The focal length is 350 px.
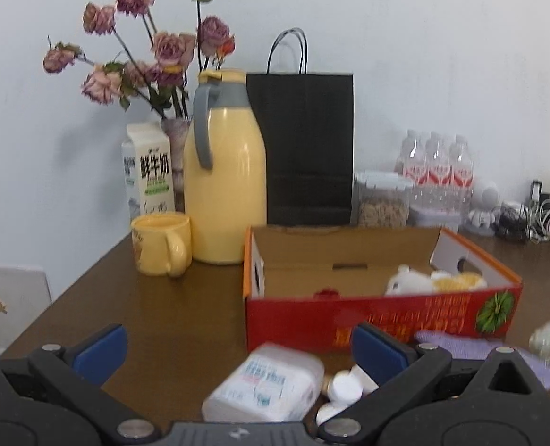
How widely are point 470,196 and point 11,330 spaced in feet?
4.778

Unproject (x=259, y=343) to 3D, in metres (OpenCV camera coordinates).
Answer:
(-0.014, 0.120, 0.336)

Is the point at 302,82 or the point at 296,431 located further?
the point at 302,82

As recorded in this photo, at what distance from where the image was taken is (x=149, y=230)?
0.506 meters

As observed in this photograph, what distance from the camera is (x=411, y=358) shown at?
9.9 cm

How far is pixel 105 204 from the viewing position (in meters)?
0.818

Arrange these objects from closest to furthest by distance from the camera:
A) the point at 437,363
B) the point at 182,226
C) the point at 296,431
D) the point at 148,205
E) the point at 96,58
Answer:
the point at 296,431 < the point at 437,363 < the point at 182,226 < the point at 148,205 < the point at 96,58

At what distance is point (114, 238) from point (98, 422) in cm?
87.3

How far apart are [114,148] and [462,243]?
0.766 meters

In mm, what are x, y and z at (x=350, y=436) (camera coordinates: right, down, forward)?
(15, 40, 57)

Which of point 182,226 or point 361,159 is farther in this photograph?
point 361,159

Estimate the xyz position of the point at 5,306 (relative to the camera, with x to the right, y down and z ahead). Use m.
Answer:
(-0.895, 0.273, 0.902)

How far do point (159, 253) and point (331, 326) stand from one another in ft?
0.978

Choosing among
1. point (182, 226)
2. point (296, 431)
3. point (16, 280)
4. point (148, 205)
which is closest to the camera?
point (296, 431)

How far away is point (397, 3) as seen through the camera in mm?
679

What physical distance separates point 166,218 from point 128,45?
46.5 centimetres

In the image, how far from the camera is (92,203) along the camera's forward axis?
817 mm

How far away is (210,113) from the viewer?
528 millimetres

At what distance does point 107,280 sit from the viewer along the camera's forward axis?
50.4 cm

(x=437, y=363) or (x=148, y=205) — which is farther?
(x=148, y=205)

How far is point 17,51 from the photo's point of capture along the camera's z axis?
2.272 feet

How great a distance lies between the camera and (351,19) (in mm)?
695

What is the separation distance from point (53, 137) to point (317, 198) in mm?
680
